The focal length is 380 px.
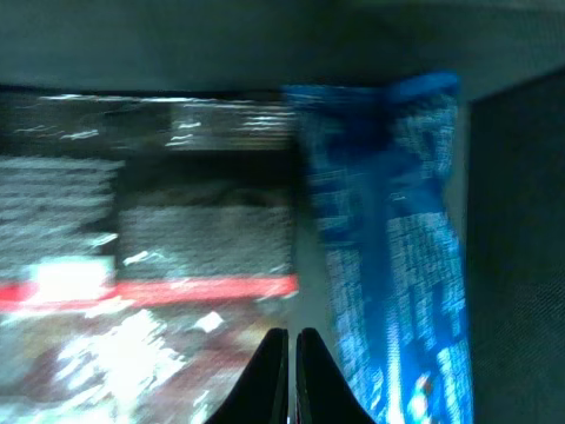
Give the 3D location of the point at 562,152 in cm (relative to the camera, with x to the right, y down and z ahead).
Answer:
(8.3, -1.8, 11.0)

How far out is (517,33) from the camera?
9.2 centimetres

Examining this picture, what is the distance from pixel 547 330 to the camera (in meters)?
0.116

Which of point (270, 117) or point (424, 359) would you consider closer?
point (424, 359)

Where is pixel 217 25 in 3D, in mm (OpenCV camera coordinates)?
(-15, -44, 90)

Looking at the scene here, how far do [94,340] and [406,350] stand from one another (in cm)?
10.1

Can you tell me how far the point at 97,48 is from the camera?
101 millimetres

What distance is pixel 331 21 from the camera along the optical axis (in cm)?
8.9

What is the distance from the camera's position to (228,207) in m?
0.135

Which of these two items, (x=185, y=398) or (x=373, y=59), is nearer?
(x=373, y=59)

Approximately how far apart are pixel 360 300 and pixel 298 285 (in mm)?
27

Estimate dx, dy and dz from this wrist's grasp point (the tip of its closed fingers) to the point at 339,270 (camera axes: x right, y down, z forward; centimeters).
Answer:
(1.8, -1.5, 3.1)

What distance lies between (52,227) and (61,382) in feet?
0.167

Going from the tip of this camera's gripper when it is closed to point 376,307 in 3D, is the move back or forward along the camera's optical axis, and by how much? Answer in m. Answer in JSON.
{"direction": "forward", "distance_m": 0.024}

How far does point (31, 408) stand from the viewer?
0.125 metres

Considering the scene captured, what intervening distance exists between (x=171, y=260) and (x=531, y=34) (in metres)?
0.122

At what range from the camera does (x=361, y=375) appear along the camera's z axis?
0.119 metres

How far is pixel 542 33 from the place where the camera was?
9.2 centimetres

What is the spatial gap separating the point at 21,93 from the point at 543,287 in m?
0.180

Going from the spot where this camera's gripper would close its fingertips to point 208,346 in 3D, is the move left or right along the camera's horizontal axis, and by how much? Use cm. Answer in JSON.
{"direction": "left", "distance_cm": 2.7}

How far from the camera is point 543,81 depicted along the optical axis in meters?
0.116

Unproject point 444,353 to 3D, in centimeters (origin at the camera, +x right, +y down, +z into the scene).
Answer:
(5.1, 4.5, 11.8)

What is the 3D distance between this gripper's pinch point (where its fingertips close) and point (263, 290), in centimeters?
4.3

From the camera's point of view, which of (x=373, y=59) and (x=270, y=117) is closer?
(x=373, y=59)
